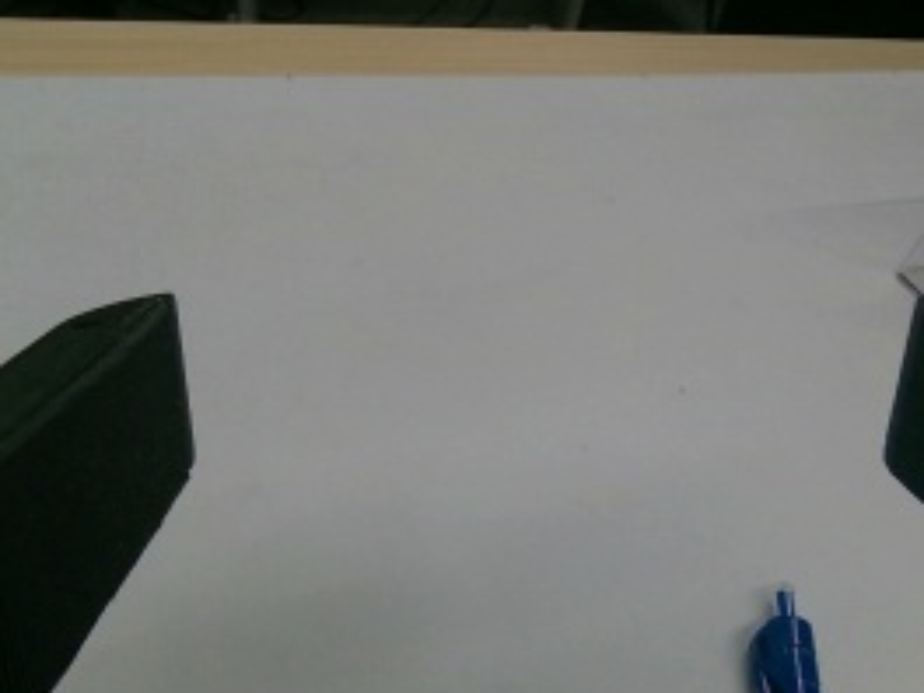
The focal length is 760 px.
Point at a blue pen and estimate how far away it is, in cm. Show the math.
Pixel: (782, 649)
Edge pixels: (754, 669), (813, 661)
Apparent span = √((813 − 754)² + (669 − 661)²) = 60 px
Real span ≈ 1.4 cm
Distance from the camera = focal length × real span / apparent span = 760 × 1.4 / 60 = 17.7 cm
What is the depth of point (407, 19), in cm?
174.6
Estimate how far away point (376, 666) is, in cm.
17.4
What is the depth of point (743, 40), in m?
0.558
